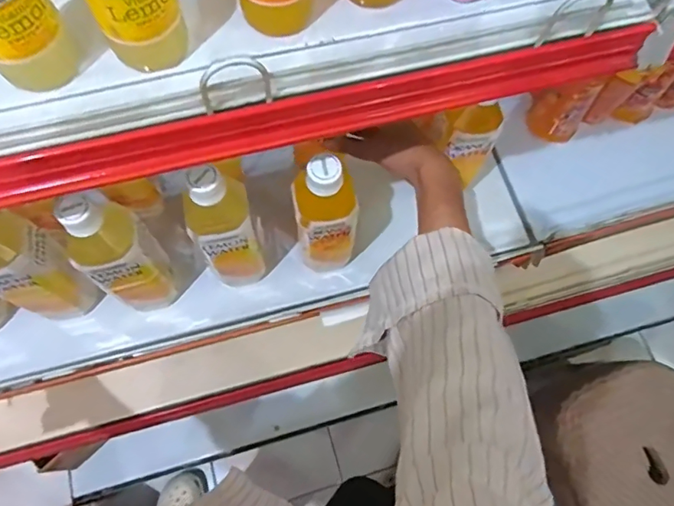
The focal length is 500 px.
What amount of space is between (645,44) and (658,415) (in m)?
0.677

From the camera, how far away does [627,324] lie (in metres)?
1.226

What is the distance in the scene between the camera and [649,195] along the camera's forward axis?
0.640 m

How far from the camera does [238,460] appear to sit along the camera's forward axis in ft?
4.045

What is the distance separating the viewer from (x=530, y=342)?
3.982 feet

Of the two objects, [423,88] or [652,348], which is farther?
[652,348]

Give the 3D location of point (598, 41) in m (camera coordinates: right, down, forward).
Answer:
(0.192, -0.155, 0.365)

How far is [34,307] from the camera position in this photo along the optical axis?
1.647 ft

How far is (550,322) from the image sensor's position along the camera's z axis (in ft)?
3.989

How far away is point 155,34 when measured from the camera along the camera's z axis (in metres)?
0.307

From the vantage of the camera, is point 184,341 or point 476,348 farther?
point 184,341

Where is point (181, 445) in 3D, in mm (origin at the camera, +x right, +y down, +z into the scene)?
(-347, 430, 1115)

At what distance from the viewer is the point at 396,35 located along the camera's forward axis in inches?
13.20

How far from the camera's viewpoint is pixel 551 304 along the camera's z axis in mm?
954

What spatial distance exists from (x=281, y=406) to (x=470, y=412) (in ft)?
3.036

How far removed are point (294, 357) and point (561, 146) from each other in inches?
21.47

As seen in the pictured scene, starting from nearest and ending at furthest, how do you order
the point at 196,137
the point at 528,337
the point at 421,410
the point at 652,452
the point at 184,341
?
the point at 421,410 → the point at 196,137 → the point at 184,341 → the point at 652,452 → the point at 528,337

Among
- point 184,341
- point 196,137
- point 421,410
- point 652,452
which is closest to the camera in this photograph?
point 421,410

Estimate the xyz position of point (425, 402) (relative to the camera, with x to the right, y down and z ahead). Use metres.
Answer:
(0.054, 0.091, 0.305)

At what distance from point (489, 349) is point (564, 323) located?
998mm

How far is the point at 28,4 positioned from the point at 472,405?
1.117 feet

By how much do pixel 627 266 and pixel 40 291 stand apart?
3.140 ft
